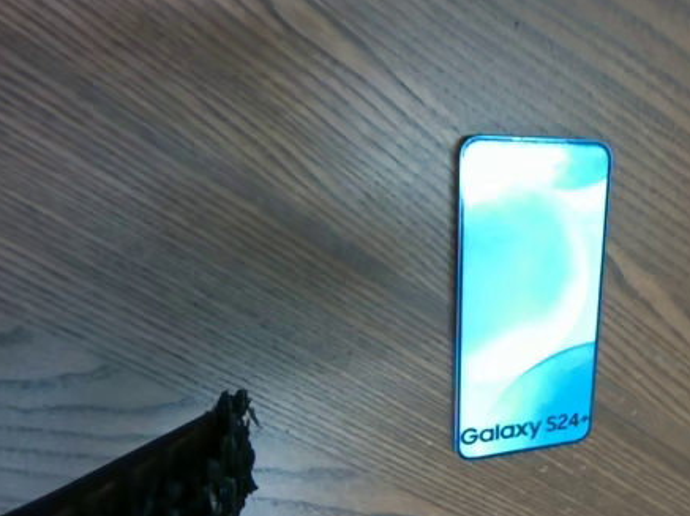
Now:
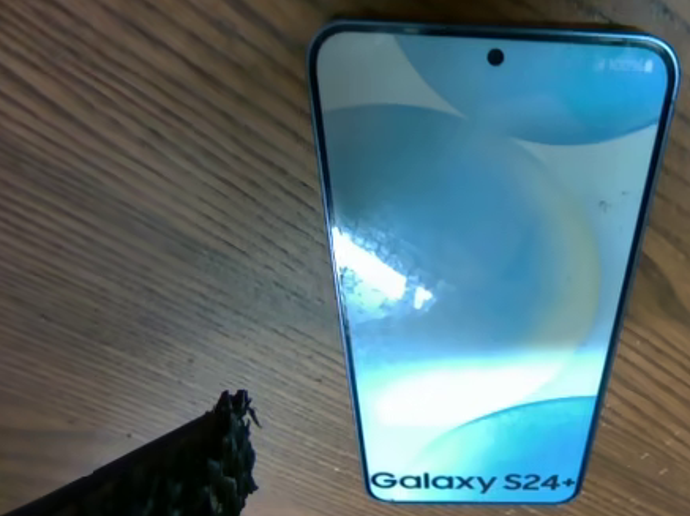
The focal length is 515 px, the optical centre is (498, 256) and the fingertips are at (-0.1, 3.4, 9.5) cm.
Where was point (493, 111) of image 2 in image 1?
[539, 176]
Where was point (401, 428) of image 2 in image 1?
[483, 386]
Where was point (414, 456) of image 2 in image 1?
[490, 410]
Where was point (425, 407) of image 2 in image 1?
[500, 365]
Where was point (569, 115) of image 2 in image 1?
[570, 177]
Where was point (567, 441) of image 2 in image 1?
[581, 381]
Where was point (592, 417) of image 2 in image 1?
[594, 360]
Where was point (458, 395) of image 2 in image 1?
[519, 352]
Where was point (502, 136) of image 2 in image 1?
[545, 188]
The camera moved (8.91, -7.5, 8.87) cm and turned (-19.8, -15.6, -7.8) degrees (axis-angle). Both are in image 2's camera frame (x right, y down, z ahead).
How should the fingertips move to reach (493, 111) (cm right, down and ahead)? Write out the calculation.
In image 1: (539, 176)
Lens distortion: small
Corrected for the turn = (539, 176) rotated by (19.8, 15.6, 7.8) degrees = (730, -20)
Parallax in x = 730 - 493 = 237 px
Pixels from centre = 730 - 498 = 232 px
Depth = (focal length * move right - pixels from centre * move ahead) / parallax = (515 * 8.91 - 232 * 8.87) / 237 = (4588.65 - 2057.84) / 237 = 2530.81 / 237 = 10.7 cm
Right of the camera = (x - centre x) * depth / focal length = (493 - 498) * 10.7 / 515 = -0.1 cm
Down from the camera = (y - centre y) * depth / focal length = (111 - 256) * 10.7 / 515 = -3.0 cm
From the fingertips = (right, down, depth) - fingertips = (-0.1, -3.0, 10.7) - (-0.1, 3.4, 9.5) = (0.0, -6.4, 1.2) cm
Would the fingertips close on that exact spot? no
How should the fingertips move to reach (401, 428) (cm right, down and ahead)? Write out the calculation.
In image 1: (483, 386)
Lens distortion: small
Corrected for the turn = (483, 386) rotated by (19.8, 15.6, 7.8) degrees = (620, 212)
Parallax in x = 620 - 401 = 219 px
Pixels from centre = 620 - 498 = 122 px
Depth = (focal length * move right - pixels from centre * move ahead) / parallax = (515 * 8.91 - 122 * 8.87) / 219 = (4588.65 - 1082.14) / 219 = 3506.51 / 219 = 16.0 cm
Right of the camera = (x - centre x) * depth / focal length = (401 - 498) * 16.0 / 515 = -3.0 cm
Down from the camera = (y - centre y) * depth / focal length = (428 - 256) * 16.0 / 515 = 5.3 cm
From the fingertips = (right, down, depth) - fingertips = (-3.0, 5.3, 16.0) - (-0.1, 3.4, 9.5) = (-2.9, 1.9, 6.5) cm
Would the fingertips close on that exact spot? no
